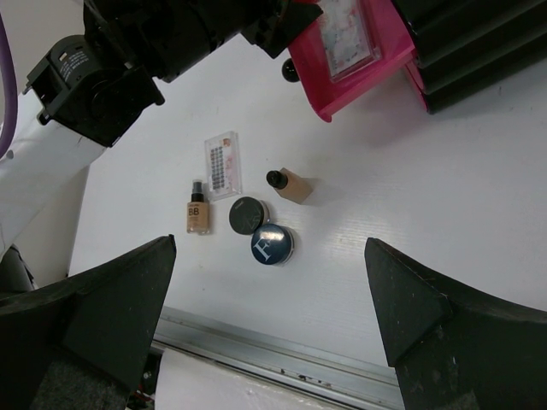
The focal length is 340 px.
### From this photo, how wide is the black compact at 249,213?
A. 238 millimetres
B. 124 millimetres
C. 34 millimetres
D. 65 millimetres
D. 65 millimetres

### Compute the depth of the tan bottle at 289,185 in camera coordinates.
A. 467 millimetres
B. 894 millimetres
A. 467 millimetres

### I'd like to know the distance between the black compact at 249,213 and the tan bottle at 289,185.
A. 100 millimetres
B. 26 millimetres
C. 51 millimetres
A. 100 millimetres

